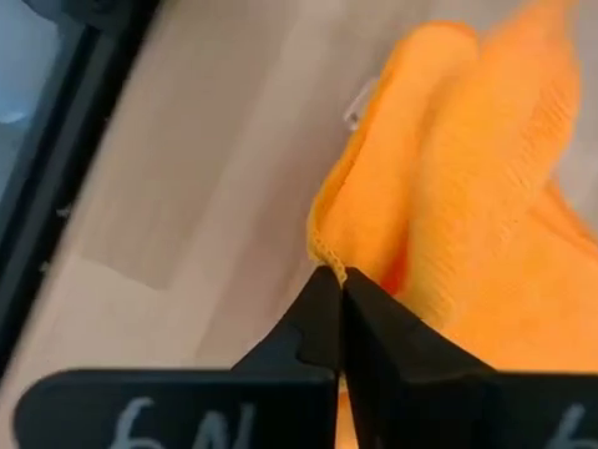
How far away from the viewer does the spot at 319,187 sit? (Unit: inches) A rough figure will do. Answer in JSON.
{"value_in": 6}
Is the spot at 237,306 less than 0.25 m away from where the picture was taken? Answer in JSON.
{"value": true}
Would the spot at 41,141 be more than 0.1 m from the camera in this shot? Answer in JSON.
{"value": true}
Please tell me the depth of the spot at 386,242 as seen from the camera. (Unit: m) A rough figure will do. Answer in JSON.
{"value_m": 0.13}
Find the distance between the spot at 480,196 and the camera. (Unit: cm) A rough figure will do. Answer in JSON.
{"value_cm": 14}
